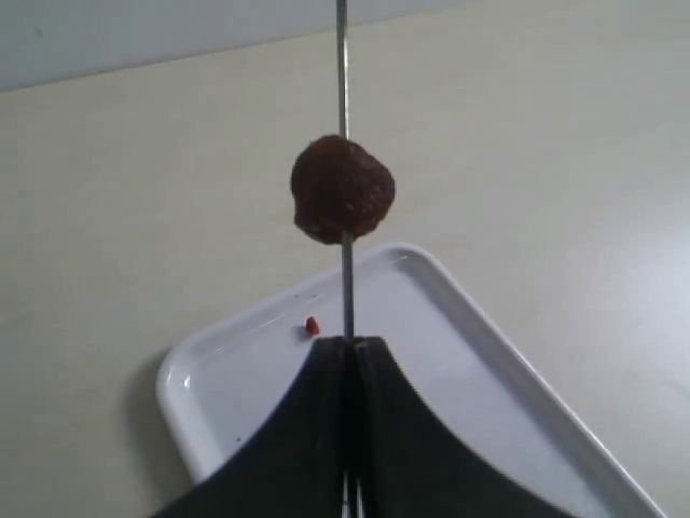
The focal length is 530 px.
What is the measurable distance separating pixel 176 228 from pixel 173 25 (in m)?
0.203

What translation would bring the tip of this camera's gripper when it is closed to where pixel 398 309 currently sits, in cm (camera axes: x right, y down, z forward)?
(3.4, 1.6, 22.3)

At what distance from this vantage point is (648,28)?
65.7cm

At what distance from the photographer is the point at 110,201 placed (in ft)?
1.203

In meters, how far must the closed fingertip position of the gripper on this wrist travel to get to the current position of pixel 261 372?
0.194

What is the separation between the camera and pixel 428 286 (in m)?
0.357

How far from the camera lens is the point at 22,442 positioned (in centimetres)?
26.4

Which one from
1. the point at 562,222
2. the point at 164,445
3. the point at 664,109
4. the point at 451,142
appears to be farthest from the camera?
the point at 664,109

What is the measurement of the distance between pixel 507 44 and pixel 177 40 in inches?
13.64

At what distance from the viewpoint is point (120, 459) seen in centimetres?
26.6

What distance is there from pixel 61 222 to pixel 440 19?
0.448 m

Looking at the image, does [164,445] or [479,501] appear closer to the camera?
[479,501]

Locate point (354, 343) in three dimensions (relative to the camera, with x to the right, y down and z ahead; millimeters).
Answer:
(2, 23, 112)

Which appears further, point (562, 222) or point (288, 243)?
point (562, 222)

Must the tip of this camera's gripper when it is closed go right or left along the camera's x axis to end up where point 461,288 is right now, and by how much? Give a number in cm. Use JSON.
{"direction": "right", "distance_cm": 7.8}

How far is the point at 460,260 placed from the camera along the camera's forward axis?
0.379 metres

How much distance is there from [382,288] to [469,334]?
0.204 ft

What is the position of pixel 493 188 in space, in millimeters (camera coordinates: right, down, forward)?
(122, -38, 433)

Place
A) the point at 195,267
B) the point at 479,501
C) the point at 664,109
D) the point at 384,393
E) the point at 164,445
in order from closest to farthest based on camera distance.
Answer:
the point at 479,501, the point at 384,393, the point at 164,445, the point at 195,267, the point at 664,109

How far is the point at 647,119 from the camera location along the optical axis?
0.529m

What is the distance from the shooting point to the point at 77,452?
265mm

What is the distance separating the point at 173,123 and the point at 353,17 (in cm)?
23.9

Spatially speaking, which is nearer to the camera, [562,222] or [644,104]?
[562,222]

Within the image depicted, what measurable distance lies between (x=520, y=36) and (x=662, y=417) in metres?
0.431

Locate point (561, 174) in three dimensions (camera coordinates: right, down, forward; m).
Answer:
(0.187, -0.052, 0.456)

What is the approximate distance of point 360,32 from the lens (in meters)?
0.555

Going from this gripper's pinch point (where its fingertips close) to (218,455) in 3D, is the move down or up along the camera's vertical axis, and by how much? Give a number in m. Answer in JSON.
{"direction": "down", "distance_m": 0.080}
